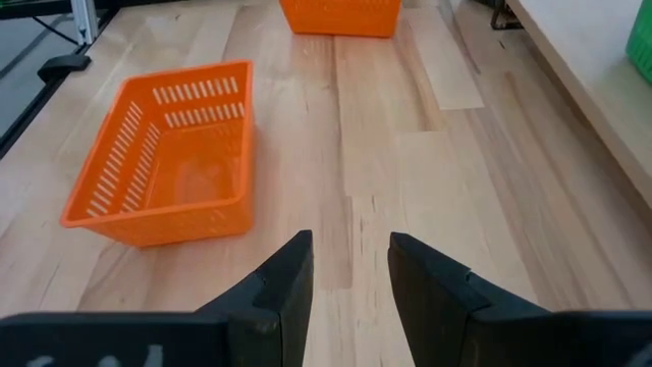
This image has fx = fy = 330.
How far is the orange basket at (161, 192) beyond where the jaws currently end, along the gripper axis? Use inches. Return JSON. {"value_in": 6.2}
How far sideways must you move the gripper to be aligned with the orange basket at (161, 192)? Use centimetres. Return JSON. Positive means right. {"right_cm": -14.6}
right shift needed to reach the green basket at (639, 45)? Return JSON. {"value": true}
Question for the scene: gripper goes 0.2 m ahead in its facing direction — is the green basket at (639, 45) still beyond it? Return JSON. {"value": false}
